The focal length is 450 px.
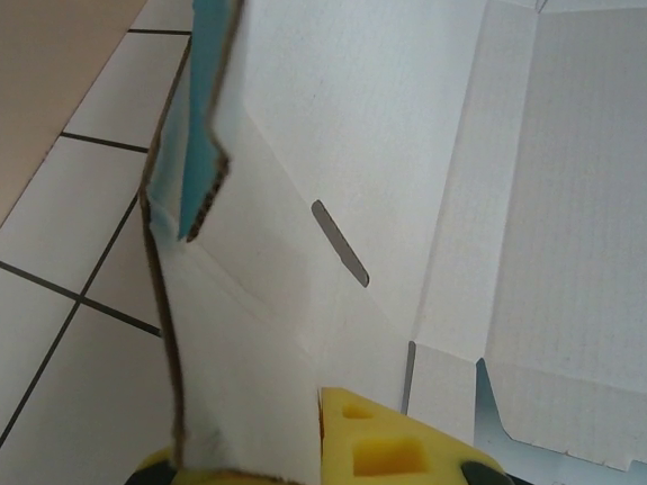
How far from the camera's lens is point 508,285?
0.19 m

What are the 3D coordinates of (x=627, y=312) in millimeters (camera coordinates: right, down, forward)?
(115, 26, 170)

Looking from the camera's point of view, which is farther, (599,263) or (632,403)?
(599,263)

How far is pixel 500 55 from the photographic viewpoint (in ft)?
0.77

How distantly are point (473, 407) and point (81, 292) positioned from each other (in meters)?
0.21

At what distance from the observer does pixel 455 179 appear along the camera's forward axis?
0.695 feet

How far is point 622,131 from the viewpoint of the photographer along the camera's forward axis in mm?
201

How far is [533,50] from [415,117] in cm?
10.7

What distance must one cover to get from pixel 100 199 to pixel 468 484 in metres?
0.28

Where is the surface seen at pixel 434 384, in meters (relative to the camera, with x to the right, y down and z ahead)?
(0.044, 0.056, 0.177)

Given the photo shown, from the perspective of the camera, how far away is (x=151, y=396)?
209 mm

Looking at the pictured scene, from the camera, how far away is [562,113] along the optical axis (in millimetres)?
213

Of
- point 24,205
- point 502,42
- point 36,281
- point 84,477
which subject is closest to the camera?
point 84,477

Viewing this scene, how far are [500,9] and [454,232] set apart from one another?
0.451ft

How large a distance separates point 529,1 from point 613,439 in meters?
0.22

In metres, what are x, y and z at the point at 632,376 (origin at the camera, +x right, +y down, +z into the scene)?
(0.111, 0.048, 0.161)

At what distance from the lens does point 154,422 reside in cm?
20.3

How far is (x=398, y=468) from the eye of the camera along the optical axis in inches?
2.78

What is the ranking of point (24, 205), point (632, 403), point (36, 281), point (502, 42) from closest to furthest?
point (632, 403), point (502, 42), point (36, 281), point (24, 205)

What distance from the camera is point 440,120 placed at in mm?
198

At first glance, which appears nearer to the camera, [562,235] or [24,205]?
[562,235]

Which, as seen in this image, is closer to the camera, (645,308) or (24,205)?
(645,308)

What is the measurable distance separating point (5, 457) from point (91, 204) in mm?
147
